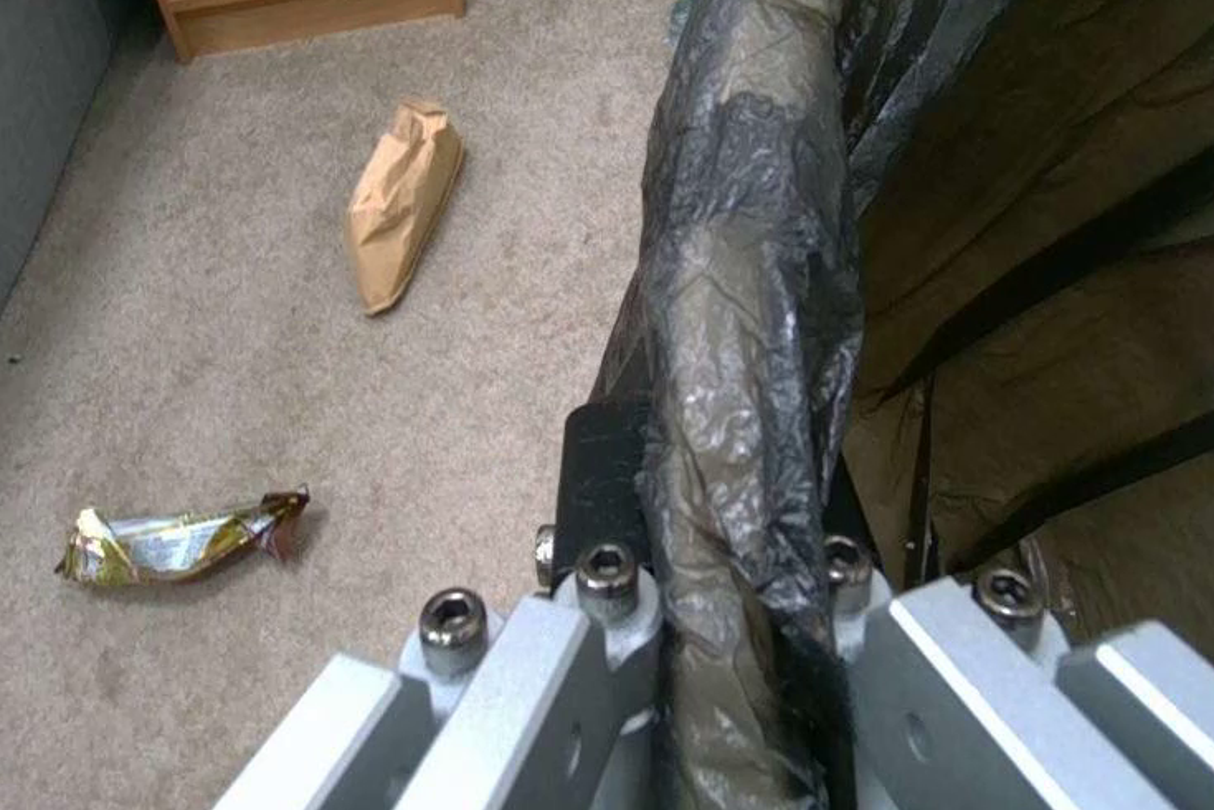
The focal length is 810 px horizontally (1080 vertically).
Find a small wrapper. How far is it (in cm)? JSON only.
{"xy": [111, 552], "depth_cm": 58.6}
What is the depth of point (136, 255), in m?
0.834
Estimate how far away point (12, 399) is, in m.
0.732
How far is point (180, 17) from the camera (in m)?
1.031
